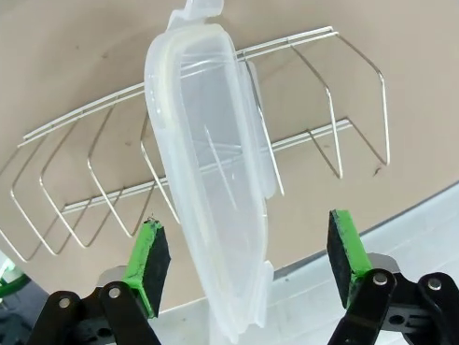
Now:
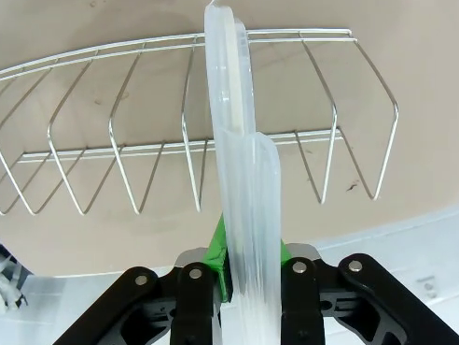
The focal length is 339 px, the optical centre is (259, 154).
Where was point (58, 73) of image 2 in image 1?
[85, 122]
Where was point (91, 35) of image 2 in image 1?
[109, 84]
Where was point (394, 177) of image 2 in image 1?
[410, 151]
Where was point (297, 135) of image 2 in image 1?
[310, 133]
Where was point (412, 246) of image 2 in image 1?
out of view
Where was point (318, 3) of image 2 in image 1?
[297, 10]
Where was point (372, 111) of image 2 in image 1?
[372, 94]
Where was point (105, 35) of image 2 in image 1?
[121, 81]
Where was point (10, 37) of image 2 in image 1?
[35, 101]
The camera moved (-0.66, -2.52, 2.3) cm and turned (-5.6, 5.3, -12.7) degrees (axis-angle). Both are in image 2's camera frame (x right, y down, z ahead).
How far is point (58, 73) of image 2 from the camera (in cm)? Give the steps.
In image 1: (85, 122)
Lens distortion: too large to triangulate
Depth by eye ≈ 23.9 cm
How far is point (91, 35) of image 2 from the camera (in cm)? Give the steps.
In image 1: (109, 84)
Lens distortion: too large to triangulate
Depth by eye ≈ 22.6 cm
